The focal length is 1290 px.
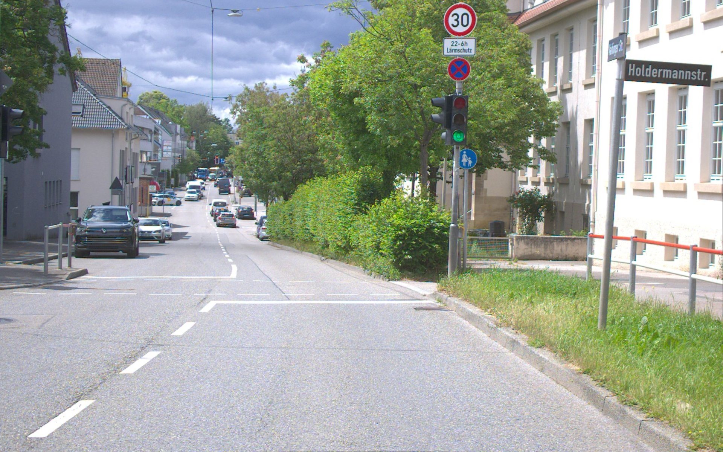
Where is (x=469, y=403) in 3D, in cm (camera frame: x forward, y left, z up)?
(988, -84, -138)

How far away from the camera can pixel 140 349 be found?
13.1 metres

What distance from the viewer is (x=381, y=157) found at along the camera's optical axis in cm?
3235

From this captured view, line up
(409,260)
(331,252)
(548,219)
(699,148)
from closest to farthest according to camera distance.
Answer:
(409,260) → (699,148) → (331,252) → (548,219)

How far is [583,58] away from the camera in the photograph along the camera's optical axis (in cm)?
5514

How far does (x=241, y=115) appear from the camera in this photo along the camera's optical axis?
75.2 m

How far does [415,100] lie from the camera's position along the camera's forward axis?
89.1ft

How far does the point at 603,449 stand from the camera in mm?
8012

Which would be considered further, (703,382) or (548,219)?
(548,219)

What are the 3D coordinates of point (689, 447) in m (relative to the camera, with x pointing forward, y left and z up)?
(7.63, -1.95, -1.33)

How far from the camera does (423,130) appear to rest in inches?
1107

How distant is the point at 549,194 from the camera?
56.7 m

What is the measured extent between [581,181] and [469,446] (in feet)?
153

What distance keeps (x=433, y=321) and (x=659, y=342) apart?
19.8 feet

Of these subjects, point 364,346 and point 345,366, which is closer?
point 345,366

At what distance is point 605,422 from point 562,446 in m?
1.14

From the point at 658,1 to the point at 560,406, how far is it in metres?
27.1

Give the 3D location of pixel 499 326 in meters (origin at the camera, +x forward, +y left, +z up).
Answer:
(14.49, -1.58, -1.18)

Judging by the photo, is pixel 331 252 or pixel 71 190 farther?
pixel 71 190

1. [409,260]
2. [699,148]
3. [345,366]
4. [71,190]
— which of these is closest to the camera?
[345,366]

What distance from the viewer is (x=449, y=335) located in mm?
14975

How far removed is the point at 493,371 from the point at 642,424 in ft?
11.3

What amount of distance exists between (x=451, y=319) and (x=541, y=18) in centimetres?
4517
